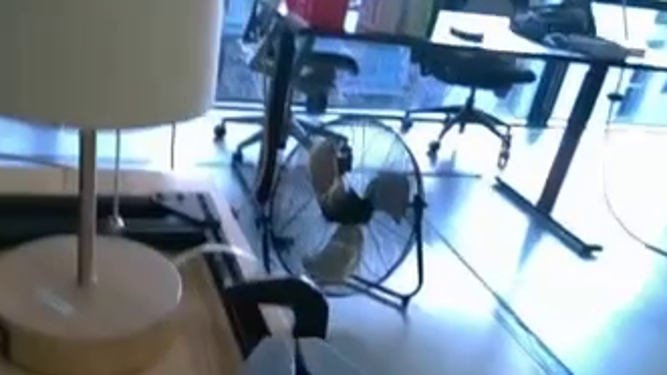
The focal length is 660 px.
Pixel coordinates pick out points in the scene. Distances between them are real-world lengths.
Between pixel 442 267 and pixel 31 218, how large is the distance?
2.113m

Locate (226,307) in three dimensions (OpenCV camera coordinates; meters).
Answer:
(-0.083, 0.093, 0.497)

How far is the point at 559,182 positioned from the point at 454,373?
1619 mm

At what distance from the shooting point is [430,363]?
75.79 inches

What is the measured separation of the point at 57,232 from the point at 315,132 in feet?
6.084

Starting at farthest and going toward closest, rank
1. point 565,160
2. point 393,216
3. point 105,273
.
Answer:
point 565,160, point 393,216, point 105,273

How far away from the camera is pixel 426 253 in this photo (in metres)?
2.622

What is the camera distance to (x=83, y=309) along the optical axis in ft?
1.349

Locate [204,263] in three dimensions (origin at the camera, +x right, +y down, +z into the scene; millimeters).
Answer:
(-111, 64, 547)

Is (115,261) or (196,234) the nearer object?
(115,261)

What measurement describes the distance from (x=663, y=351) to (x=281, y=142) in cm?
150.9

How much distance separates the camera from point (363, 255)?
2.199 metres

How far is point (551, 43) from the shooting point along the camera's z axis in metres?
2.562

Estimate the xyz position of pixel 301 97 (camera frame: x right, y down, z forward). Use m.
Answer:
(-0.176, -0.446, 3.378)

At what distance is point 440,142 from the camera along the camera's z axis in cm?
384.6

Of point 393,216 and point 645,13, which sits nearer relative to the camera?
point 393,216

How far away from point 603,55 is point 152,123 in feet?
8.045

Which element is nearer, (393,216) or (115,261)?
(115,261)

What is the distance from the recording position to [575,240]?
2.989m

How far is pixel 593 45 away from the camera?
8.563 ft

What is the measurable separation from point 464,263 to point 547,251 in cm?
45.7

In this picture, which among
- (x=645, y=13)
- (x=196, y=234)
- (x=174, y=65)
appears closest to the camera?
(x=174, y=65)

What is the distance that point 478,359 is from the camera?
199.0 centimetres
